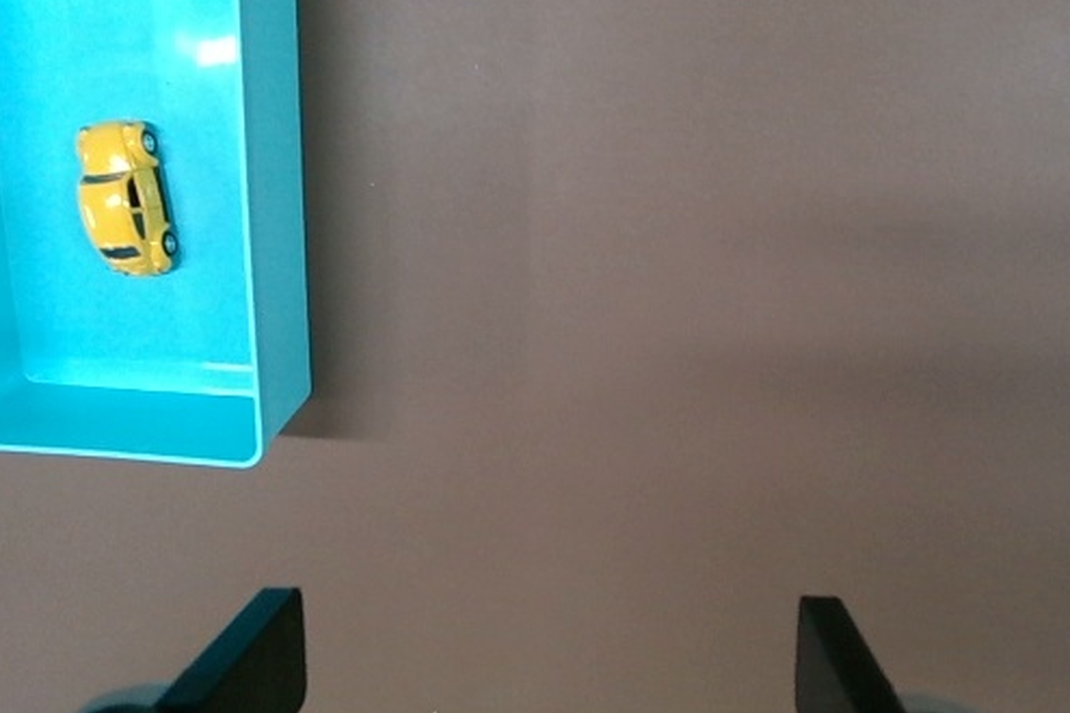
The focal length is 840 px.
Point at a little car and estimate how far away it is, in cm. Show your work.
Pixel: (126, 210)
Edges: (108, 121), (138, 274)
Size in pixels = √((138 - 108)² + (274 - 121)²) = 156 px
Physical size ≈ 10.3 cm
Distance from the camera = focal length × physical size / size in pixels = 840 × 10.3 / 156 = 55.5 cm
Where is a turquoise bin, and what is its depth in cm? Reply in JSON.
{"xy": [59, 16], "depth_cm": 56.2}
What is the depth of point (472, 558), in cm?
63.6
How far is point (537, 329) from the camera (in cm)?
59.1
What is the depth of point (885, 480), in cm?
60.1
